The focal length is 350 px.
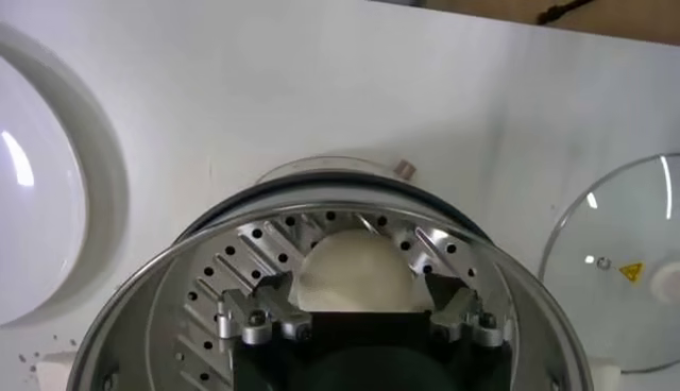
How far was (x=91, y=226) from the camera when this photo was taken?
38.0 centimetres

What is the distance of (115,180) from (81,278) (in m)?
0.13

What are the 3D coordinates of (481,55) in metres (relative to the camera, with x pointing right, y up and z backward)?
(0.145, 0.148, -0.363)

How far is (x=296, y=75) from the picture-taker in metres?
0.36

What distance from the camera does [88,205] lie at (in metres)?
0.37

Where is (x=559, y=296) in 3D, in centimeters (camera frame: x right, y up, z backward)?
(26.5, -12.3, -42.5)

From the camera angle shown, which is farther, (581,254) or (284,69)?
(581,254)

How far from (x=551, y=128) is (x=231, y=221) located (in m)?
0.37

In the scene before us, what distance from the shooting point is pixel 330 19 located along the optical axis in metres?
0.35

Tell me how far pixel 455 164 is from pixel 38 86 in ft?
1.43

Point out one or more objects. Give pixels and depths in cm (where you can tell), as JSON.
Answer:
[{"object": "perforated steel tray", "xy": [218, 287]}, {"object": "bun", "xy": [356, 274], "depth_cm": 21.4}]

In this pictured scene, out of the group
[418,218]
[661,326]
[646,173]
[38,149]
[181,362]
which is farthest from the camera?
[661,326]

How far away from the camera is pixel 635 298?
430 mm

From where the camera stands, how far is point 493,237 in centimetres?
40.9

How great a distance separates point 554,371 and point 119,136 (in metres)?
0.43

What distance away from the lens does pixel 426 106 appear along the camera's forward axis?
37.1 centimetres

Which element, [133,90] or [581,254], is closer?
[133,90]

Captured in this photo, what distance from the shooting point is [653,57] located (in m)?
0.37
